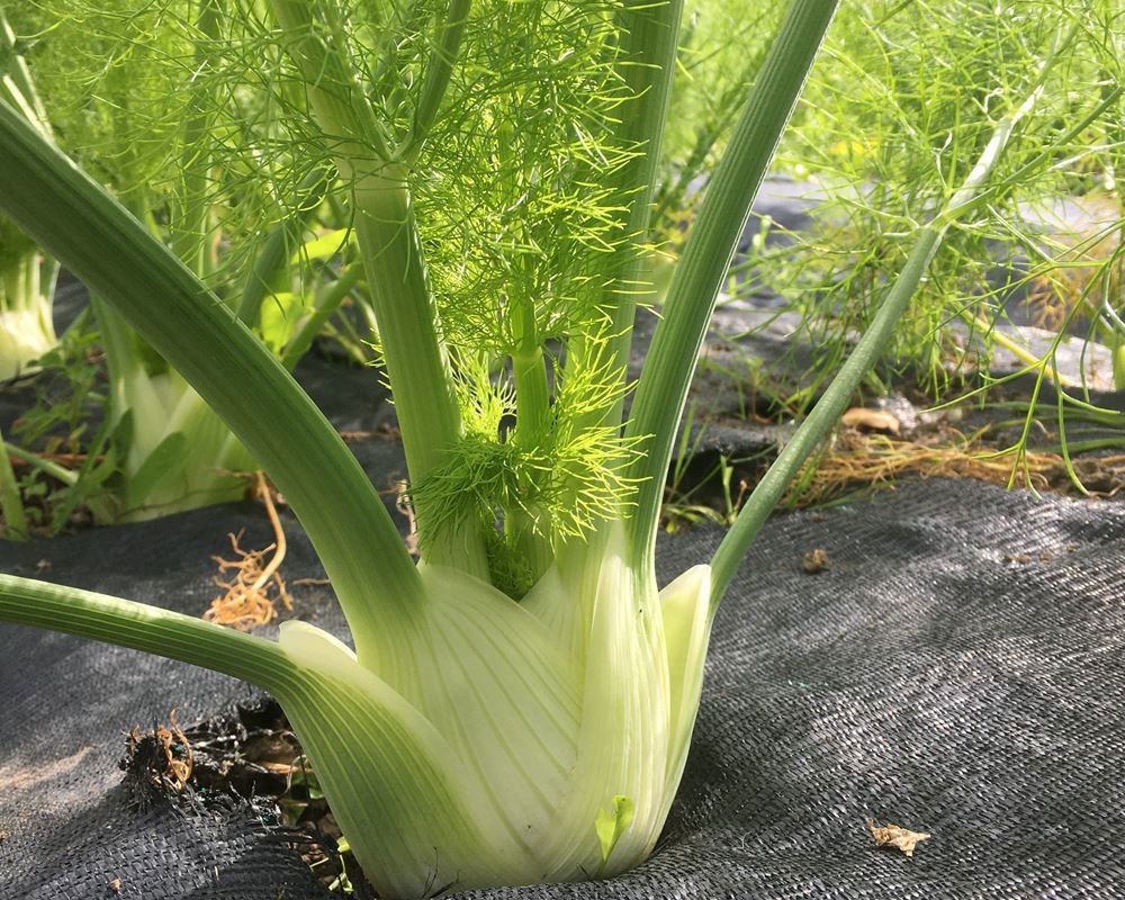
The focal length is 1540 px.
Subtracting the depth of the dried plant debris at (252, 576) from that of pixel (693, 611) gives -14.5cm.
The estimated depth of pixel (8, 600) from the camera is 35.6cm.
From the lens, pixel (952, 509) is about 54.9cm away.
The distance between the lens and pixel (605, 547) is 41.2cm.
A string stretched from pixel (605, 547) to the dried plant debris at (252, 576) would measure 19.6cm.
